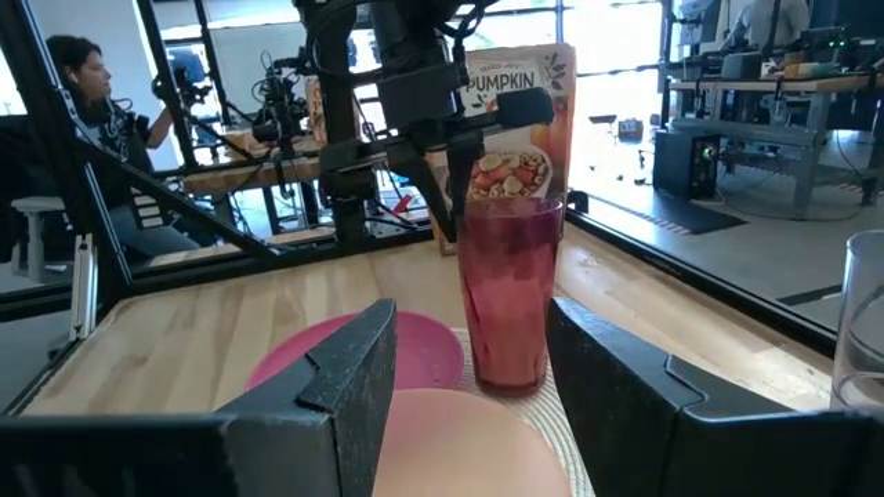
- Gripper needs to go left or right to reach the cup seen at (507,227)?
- right
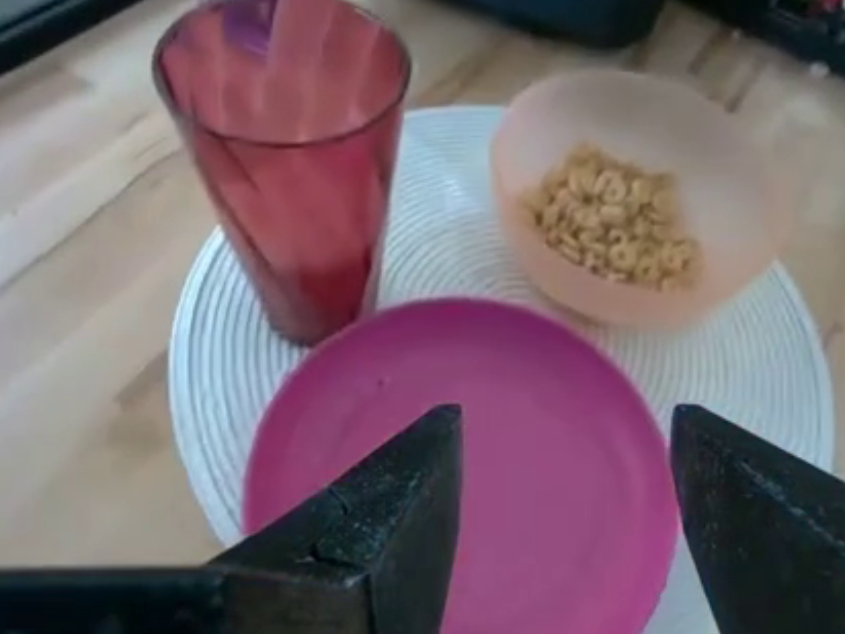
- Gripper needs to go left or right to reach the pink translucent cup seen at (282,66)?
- left
